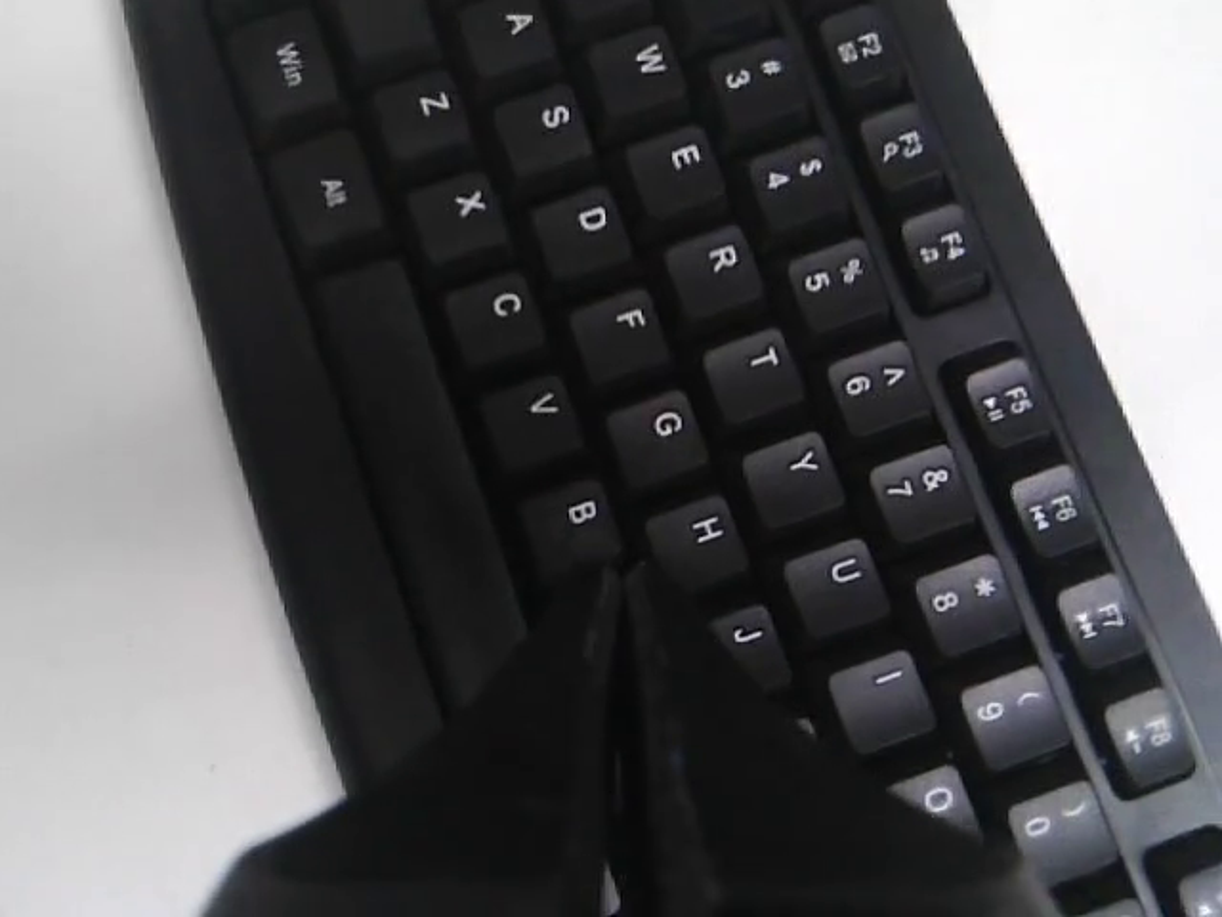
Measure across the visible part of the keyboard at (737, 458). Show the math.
Real size ≈ 15.6 cm
Endpoints: (243, 458), (1140, 458)
Size in the image = 1140 - 243 = 897 px
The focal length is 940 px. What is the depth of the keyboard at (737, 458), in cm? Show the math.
Distance = focal length × real size / size in the image = 940 × 15.6 / 897 = 16.3 cm
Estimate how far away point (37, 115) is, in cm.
18.5
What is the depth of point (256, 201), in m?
0.168
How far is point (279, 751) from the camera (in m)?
0.172
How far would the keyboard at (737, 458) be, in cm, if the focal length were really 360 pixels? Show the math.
Distance = focal length × real size / size in the image = 360 × 15.6 / 897 = 6.3 cm
